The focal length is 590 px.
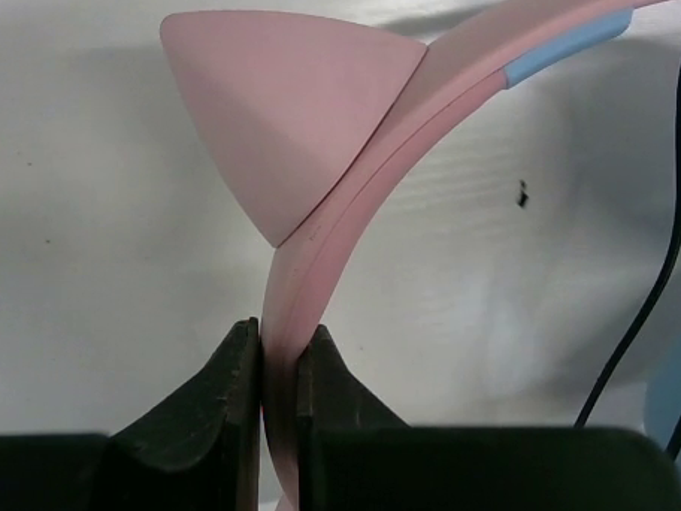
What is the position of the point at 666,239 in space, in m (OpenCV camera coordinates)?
(0.116, -0.006, 0.212)

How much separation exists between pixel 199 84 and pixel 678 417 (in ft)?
0.526

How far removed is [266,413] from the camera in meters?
0.124

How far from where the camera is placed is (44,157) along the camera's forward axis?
17.8 cm

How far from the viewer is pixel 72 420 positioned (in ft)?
0.678

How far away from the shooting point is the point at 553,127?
0.195 meters

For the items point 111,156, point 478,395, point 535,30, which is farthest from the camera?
point 478,395

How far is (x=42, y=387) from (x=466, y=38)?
0.595 ft

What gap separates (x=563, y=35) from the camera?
100mm

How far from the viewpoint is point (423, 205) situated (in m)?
0.198

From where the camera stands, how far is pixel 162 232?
0.623ft

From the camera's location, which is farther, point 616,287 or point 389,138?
point 616,287

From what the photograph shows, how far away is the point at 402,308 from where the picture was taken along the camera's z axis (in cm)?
20.8

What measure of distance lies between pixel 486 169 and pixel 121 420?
156 millimetres

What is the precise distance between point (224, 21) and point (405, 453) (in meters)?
0.097

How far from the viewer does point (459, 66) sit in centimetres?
10.3

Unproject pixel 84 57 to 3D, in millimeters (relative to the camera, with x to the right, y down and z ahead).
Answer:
(-77, -59, 171)

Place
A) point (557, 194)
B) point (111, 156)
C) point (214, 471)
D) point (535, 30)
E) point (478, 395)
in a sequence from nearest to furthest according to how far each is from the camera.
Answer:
point (214, 471)
point (535, 30)
point (111, 156)
point (557, 194)
point (478, 395)

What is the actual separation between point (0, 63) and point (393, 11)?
0.119 m

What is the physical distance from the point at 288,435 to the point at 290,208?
0.155 ft

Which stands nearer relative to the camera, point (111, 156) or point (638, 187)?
point (111, 156)

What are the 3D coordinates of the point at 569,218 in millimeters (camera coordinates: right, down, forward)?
(79, -13, 206)

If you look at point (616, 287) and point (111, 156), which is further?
point (616, 287)
